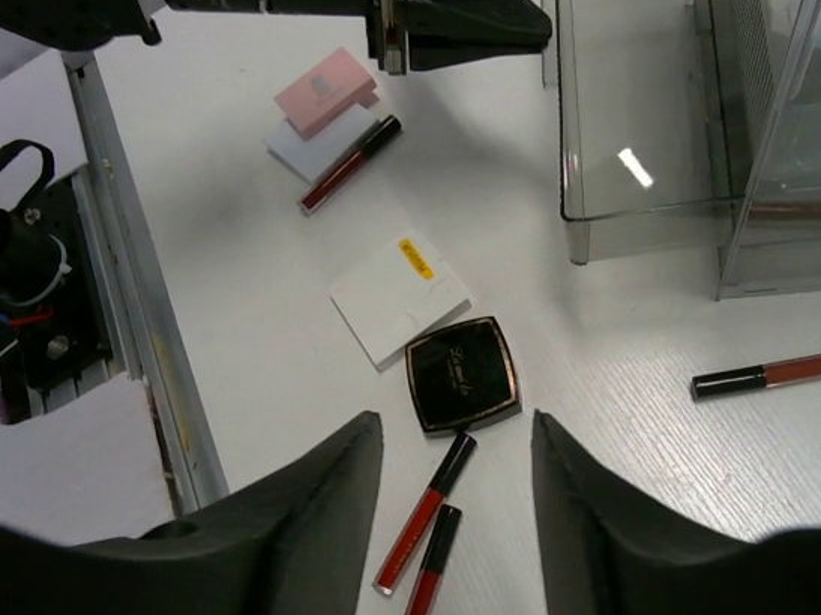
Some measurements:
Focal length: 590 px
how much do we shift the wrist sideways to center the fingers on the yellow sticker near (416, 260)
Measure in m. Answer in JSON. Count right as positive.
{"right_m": -0.040}
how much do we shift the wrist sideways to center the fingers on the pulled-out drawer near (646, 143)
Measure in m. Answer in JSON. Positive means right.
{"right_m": 0.121}
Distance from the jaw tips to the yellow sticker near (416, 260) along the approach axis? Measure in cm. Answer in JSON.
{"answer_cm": 23.3}
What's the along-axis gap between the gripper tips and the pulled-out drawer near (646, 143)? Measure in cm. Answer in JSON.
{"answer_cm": 30.0}
